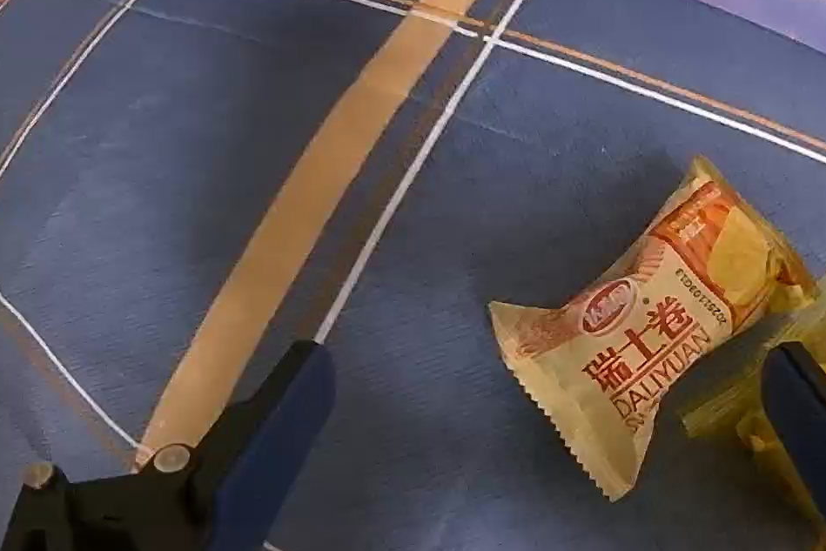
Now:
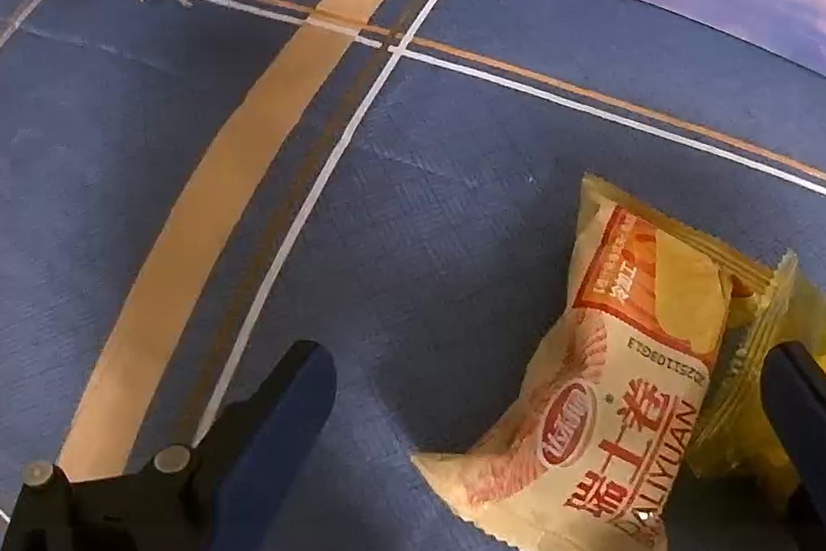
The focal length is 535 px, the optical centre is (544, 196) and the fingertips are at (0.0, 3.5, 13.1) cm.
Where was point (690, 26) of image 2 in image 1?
[745, 26]
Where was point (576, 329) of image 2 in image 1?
[641, 250]
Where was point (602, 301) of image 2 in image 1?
[669, 236]
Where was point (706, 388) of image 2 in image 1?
[726, 332]
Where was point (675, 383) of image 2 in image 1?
[702, 315]
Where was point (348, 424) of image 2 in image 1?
[439, 341]
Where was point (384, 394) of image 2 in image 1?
[473, 317]
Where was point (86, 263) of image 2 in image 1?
[209, 205]
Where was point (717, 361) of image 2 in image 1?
[747, 328]
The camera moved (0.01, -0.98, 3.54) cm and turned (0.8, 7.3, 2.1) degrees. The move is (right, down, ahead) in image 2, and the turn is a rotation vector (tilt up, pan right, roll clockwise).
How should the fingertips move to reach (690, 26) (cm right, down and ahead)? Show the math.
In image 1: (745, 26)
Lens distortion: too large to triangulate
Estimated depth ≈ 23.4 cm
Right of the camera ≈ 6.8 cm
Down from the camera ≈ -7.9 cm
From the fingertips = (right, down, depth) − fingertips = (6.8, -7.9, 23.4) − (0.0, 3.5, 13.1) = (6.8, -11.4, 10.3) cm
Is that point where the fingertips would close? no
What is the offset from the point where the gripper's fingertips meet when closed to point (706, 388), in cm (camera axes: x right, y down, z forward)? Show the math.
In image 1: (726, 332)
Lens distortion: too large to triangulate
Estimated depth ≈ 11.7 cm
Right of the camera ≈ 3.8 cm
Down from the camera ≈ 4.6 cm
From the fingertips = (right, down, depth) − fingertips = (3.8, 4.6, 11.7) − (0.0, 3.5, 13.1) = (3.8, 1.1, -1.4) cm
Is that point where the fingertips would close? maybe
